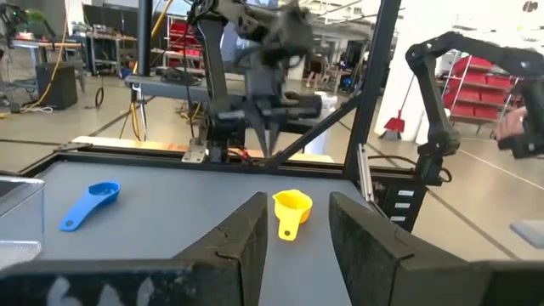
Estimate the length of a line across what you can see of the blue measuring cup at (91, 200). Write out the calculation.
True size ~ 11.6 cm
Edge pixels: (60, 223), (117, 183)
Apparent size = sqrt((117 - 60)**2 + (223 - 183)**2) = 70 px
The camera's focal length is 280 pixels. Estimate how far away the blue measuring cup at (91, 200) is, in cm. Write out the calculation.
Depth = focal length * true size / apparent size = 280 * 11.6 / 70 = 46.4 cm
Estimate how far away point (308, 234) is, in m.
0.508
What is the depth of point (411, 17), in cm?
370.2
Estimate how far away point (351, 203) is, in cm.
9.4
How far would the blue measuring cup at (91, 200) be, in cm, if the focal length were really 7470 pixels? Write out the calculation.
Depth = focal length * true size / apparent size = 7470 * 11.6 / 70 = 1237.9 cm
